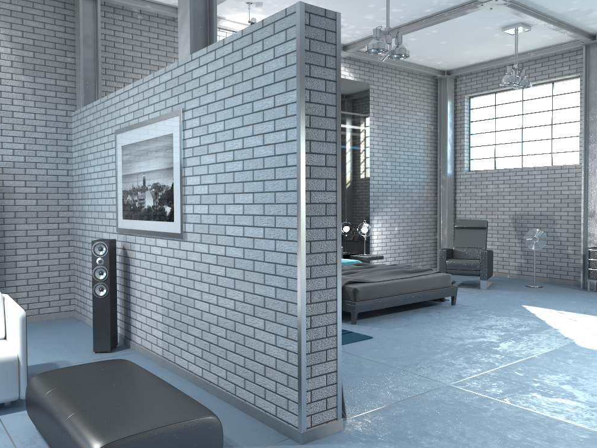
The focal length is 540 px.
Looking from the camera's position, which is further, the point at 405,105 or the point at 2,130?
the point at 405,105

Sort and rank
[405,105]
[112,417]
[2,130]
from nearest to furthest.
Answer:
[112,417], [2,130], [405,105]

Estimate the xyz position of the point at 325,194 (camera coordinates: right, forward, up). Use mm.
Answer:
(156, 3140, 170)

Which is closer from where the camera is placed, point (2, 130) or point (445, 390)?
point (445, 390)

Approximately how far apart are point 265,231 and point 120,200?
8.15 feet

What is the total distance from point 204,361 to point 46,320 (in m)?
3.32

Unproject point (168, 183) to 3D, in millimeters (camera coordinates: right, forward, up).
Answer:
(-1054, 4359, 325)

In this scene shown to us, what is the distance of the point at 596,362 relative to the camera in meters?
4.65

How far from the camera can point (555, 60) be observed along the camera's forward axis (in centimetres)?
918

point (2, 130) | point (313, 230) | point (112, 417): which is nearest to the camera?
point (112, 417)

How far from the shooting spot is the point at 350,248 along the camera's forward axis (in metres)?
9.26

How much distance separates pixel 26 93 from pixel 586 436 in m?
6.36

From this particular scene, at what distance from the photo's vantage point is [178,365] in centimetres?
434

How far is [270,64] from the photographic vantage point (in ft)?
10.6

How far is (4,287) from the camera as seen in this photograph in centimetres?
613

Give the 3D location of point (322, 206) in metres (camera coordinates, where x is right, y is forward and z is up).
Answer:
(0.14, 3.13, 0.10)

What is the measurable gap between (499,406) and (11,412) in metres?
3.26

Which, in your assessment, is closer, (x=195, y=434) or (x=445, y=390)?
(x=195, y=434)

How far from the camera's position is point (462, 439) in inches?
124

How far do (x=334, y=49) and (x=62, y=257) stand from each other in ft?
15.7

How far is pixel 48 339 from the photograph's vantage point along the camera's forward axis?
5482 millimetres

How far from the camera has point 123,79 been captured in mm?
6913

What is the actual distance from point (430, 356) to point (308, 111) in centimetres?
281
